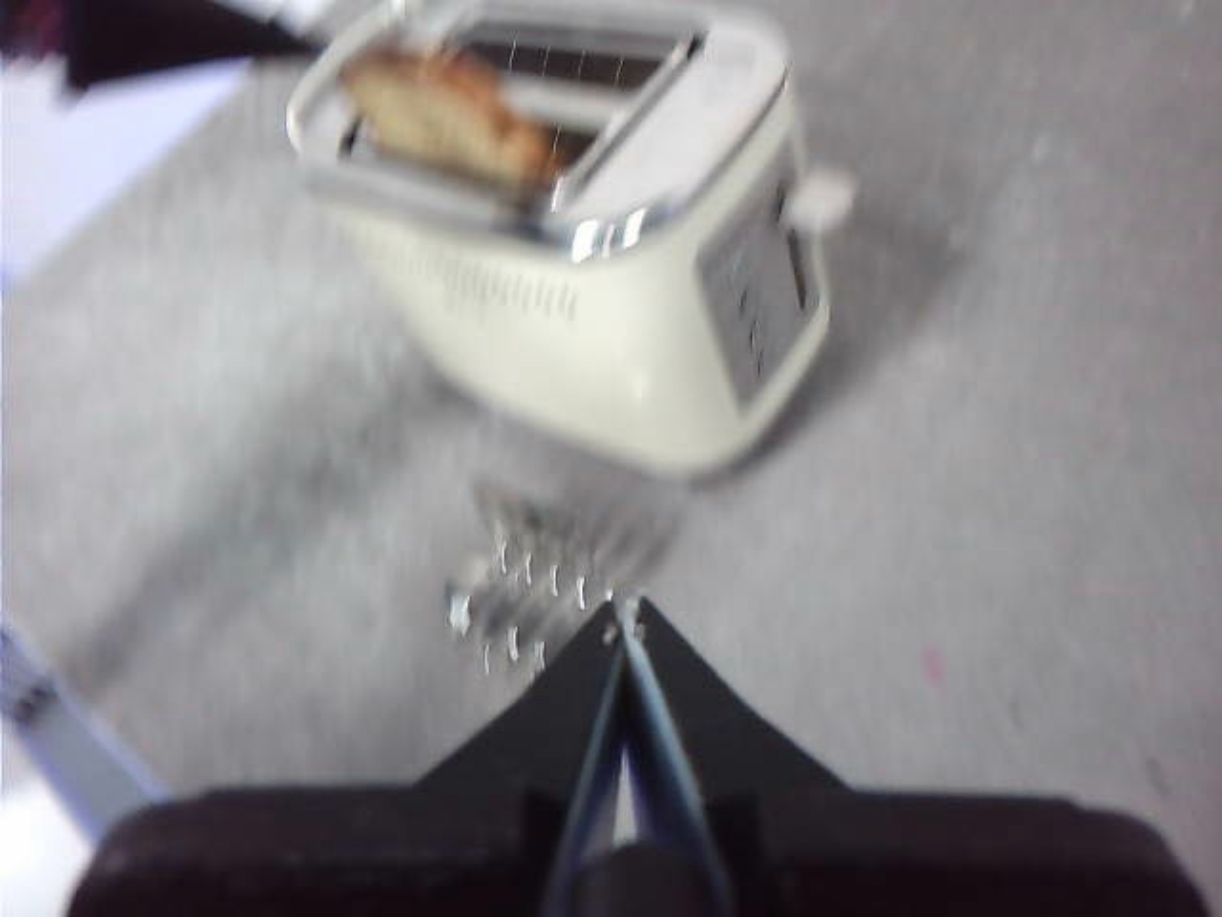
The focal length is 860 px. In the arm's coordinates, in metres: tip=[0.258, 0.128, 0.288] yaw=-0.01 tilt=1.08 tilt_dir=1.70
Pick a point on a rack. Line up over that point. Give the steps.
Rack: pixel (554, 574)
Where the gripper would land: below the picture
Offset right in the picture ≈ -0.108 m
Offset up in the picture ≈ 0.195 m
Picture right, in the arm's axes = (cos(yaw), sin(yaw)) = (cos(-0.01), sin(-0.01)) = (1.000, -0.010)
Picture up, in the arm's axes = (-sin(yaw), cos(yaw)) = (0.010, 1.000)
Move = offset right × picture right + offset up × picture up = -0.108 × (1.000, -0.010) + 0.195 × (0.010, 1.000) = (-0.106, 0.196) m
Target = tip + move = (0.258, 0.128) + (-0.106, 0.196) = (0.152, 0.324) m
Distance to move = √((-0.106)² + 0.196²) = 0.223 m
Already lined up (within 0.02 m)? 0.223 ≥ 0.02, so no
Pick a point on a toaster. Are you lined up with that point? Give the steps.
Toaster: pixel (632, 308)
Where the gripper would land: below the picture
Offset right in the picture ≈ -0.028 m
Offset up in the picture ≈ 0.222 m
Picture right, in the arm's axes = (cos(yaw), sin(yaw)) = (cos(-0.01), sin(-0.01)) = (1.000, -0.010)
Picture up, in the arm's axes = (-sin(yaw), cos(yaw)) = (0.010, 1.000)
Move = offset right × picture right + offset up × picture up = -0.028 × (1.000, -0.010) + 0.222 × (0.010, 1.000) = (-0.026, 0.222) m
Target = tip + move = (0.258, 0.128) + (-0.026, 0.222) = (0.232, 0.350) m
Distance to move = √((-0.026)² + 0.222²) = 0.224 m
Lined up (within 0.02 m)? 0.224 ≥ 0.02, so no
